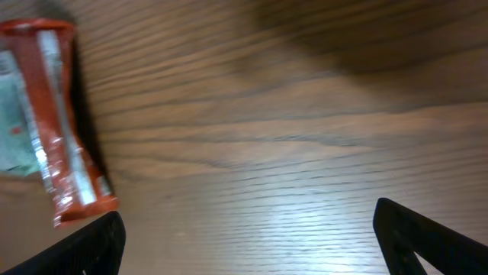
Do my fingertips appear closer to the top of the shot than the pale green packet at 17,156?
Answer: no
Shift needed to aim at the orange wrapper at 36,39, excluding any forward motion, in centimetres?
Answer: left: 15.9; up: 6.1
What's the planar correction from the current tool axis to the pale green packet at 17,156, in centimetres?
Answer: left: 18.8; down: 2.9
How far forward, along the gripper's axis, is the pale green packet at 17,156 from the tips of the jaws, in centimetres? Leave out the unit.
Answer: 10.7
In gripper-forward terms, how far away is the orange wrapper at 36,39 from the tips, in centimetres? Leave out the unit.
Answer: 12.9
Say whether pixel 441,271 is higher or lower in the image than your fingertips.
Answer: lower
